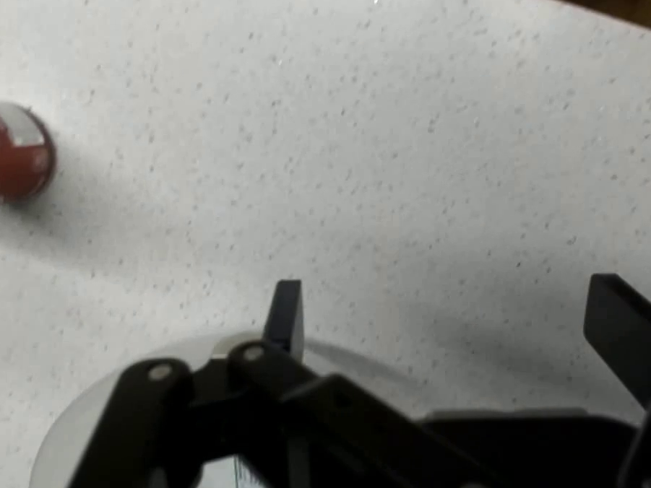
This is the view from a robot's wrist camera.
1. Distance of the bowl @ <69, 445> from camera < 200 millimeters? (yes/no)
no
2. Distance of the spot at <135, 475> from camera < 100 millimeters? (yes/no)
yes
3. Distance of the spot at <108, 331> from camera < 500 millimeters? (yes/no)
yes
